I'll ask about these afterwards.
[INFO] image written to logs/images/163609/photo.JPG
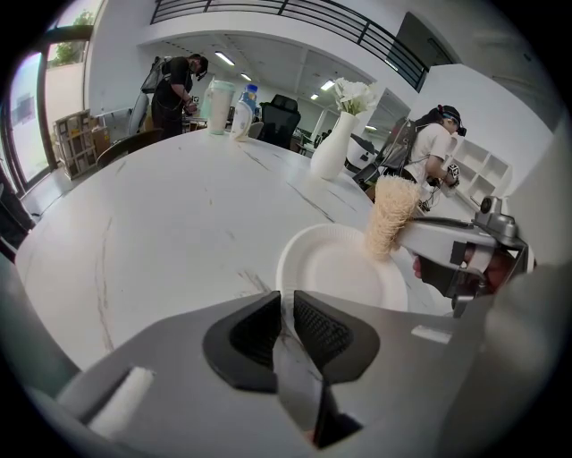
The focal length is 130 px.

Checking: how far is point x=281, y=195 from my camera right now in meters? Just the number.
0.240

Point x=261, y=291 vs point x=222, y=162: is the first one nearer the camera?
Yes.

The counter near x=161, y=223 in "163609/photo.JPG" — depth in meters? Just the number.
0.118

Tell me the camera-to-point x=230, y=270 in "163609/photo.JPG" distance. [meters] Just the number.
0.115

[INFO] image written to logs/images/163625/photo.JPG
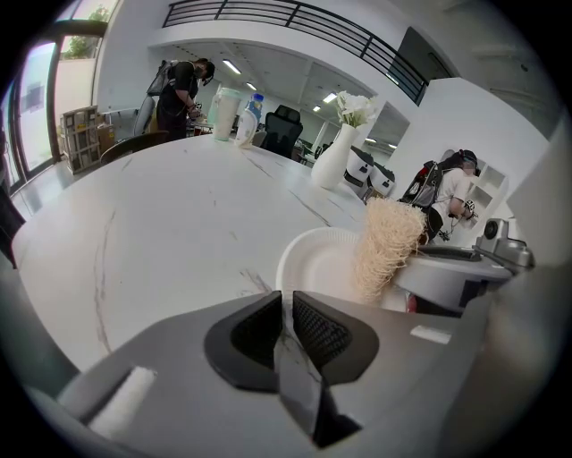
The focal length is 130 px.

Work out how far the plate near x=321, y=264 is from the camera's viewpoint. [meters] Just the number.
0.151

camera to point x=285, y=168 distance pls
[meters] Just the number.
0.428

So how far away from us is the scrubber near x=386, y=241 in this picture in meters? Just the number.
0.074

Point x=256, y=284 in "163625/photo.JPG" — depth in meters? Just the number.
0.116

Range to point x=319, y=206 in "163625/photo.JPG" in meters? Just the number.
0.300

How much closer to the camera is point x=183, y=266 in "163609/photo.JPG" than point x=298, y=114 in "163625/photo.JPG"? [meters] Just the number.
1.414

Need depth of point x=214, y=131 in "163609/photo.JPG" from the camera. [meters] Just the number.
0.406

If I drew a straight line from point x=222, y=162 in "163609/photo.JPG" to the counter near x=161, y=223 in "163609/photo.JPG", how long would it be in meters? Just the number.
0.200

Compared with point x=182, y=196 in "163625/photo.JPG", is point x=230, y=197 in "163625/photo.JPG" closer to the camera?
No.

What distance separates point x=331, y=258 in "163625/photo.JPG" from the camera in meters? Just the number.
0.159

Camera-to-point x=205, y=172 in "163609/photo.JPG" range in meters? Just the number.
0.215

